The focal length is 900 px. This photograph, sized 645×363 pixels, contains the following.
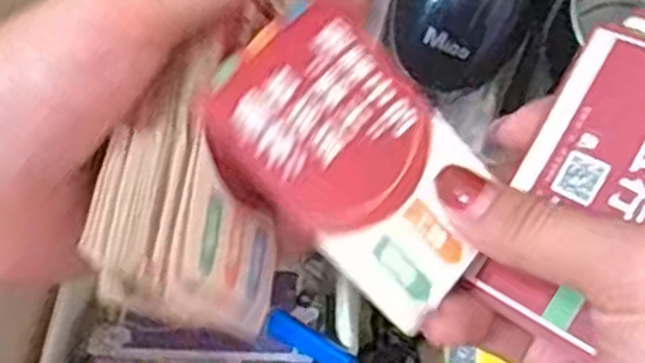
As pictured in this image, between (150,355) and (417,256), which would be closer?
(417,256)

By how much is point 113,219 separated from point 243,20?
0.195ft

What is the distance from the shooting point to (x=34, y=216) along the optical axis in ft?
0.721

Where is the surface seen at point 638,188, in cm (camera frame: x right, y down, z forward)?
(8.0, 0.2, 22.7)

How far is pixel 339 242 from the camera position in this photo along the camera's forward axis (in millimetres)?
223

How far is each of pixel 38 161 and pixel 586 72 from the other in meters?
0.144

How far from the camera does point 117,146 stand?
0.221m

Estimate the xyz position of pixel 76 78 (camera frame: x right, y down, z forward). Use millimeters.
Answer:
(-55, -23, 204)

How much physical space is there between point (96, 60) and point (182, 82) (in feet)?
0.076

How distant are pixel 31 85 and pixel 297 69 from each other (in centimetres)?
6.4

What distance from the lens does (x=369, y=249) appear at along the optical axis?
8.88 inches

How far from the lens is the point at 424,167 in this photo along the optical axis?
0.777 feet

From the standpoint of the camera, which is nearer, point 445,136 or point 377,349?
point 445,136

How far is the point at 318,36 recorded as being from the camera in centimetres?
23.2

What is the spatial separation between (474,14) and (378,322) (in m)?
0.129

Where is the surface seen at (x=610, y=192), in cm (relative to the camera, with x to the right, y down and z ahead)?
(7.4, 0.3, 23.1)

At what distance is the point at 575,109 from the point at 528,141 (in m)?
0.015

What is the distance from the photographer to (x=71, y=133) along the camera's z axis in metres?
0.212

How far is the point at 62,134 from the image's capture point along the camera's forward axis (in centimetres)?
21.1

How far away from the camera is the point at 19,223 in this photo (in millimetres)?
219

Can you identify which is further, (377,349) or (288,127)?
(377,349)
